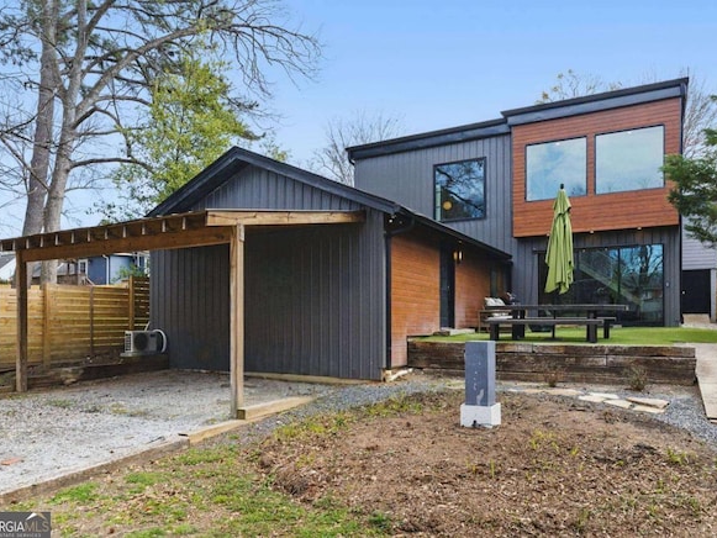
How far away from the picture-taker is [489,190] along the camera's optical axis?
41.8ft

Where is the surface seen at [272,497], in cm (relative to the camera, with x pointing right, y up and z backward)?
(-56, -148, -326)

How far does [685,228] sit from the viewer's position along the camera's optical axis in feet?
34.2

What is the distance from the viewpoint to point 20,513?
314 centimetres

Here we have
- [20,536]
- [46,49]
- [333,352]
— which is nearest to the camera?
[20,536]

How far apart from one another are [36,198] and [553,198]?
41.6ft

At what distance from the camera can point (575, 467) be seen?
343 centimetres

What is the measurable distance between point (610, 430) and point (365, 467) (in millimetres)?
2263

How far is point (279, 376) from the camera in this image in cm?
847

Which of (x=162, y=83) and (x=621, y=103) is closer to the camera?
(x=621, y=103)

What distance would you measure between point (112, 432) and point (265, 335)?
3.90 meters

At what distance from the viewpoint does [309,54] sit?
15566 millimetres

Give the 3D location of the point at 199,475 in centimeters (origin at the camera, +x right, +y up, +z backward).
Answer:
(-118, -154, -376)

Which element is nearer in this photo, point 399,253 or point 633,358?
point 633,358

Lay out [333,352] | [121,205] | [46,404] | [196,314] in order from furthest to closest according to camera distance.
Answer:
[121,205] > [196,314] > [333,352] > [46,404]

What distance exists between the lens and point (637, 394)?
20.1ft

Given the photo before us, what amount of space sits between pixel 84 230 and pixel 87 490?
14.8 feet

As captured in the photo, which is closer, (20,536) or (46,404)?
(20,536)

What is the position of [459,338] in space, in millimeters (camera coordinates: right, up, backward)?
(1767, -1216, -8730)

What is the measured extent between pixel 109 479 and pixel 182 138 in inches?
447

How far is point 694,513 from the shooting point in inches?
111

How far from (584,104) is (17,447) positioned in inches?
469

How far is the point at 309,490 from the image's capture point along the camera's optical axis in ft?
10.8
